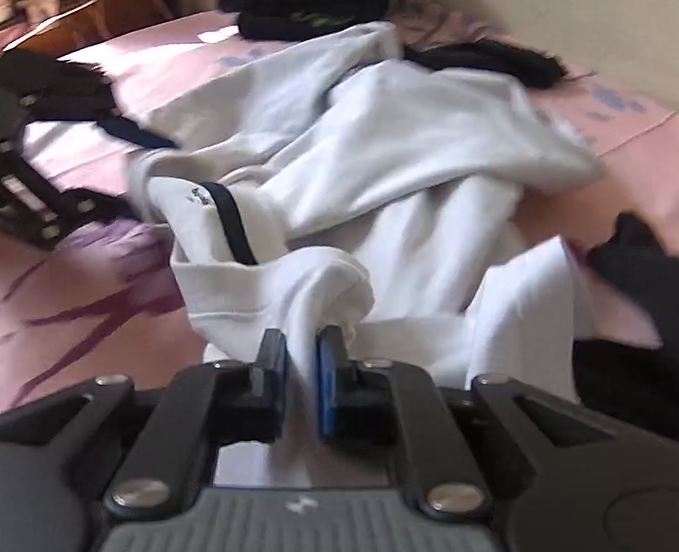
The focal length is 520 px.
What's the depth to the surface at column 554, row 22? 48.2 cm
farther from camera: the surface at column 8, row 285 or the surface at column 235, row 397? the surface at column 8, row 285
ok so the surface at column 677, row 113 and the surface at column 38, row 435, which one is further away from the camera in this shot the surface at column 677, row 113
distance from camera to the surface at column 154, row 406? 8.1 cm
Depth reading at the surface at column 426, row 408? 8.3 cm
